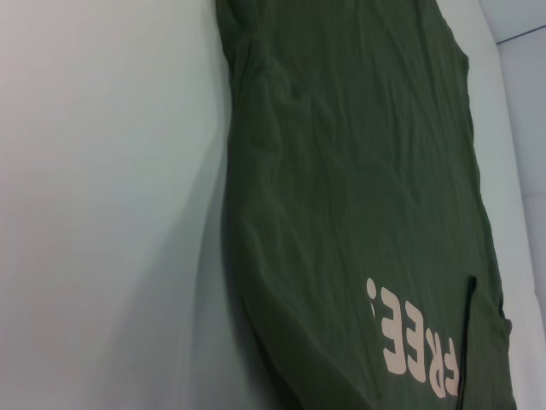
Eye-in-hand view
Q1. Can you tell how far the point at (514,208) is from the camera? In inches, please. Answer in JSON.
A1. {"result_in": 35.0}

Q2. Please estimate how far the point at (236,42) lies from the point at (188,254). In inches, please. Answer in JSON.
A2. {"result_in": 4.4}

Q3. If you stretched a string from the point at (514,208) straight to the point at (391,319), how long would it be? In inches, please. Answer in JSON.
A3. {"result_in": 25.3}

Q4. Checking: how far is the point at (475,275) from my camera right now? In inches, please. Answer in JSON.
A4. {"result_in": 21.6}

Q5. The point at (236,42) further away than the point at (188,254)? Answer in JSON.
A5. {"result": true}

